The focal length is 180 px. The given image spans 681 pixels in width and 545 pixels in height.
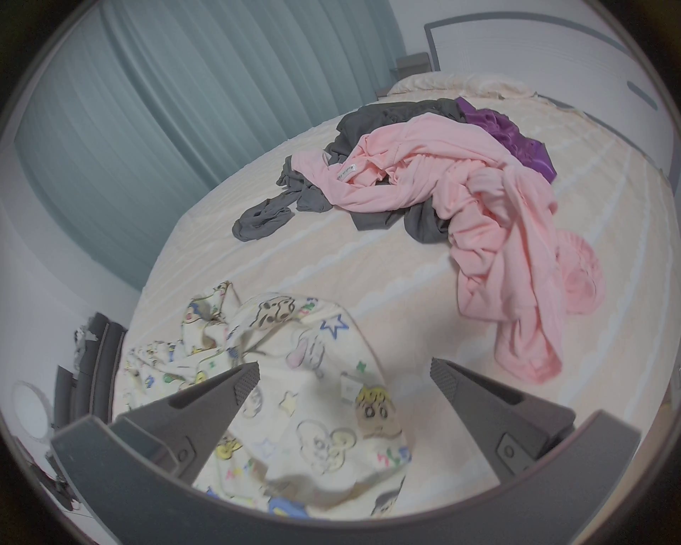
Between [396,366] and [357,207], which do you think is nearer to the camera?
[396,366]

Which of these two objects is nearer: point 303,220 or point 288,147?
point 303,220

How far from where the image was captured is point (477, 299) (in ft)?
0.373

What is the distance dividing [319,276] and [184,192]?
1.555m

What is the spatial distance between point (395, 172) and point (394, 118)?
10.5cm

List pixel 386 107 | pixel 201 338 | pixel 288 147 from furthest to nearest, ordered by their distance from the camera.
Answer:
pixel 288 147, pixel 386 107, pixel 201 338

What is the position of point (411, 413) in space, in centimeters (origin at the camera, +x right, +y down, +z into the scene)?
(5.0, 9.8, 10.3)

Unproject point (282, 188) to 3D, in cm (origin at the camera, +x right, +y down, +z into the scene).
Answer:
(-13.5, -19.9, 39.8)

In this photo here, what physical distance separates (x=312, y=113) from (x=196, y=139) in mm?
818

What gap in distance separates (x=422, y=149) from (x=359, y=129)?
0.188 meters

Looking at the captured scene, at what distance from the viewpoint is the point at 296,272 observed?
22.6cm

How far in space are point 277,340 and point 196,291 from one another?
0.263 m

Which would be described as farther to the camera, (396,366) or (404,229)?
(404,229)

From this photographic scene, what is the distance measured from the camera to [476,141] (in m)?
0.134

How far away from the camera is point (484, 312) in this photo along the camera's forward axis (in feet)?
0.361

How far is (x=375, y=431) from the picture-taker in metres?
0.104

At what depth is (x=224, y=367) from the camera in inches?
6.32

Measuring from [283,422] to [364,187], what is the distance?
0.270 m

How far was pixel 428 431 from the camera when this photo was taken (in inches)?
3.62

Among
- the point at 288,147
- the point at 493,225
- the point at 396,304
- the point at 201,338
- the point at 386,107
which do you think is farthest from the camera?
the point at 288,147

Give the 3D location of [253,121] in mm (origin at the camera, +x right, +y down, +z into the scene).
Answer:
(-572, -1005, 929)

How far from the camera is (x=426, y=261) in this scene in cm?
16.7

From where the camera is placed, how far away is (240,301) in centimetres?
23.5
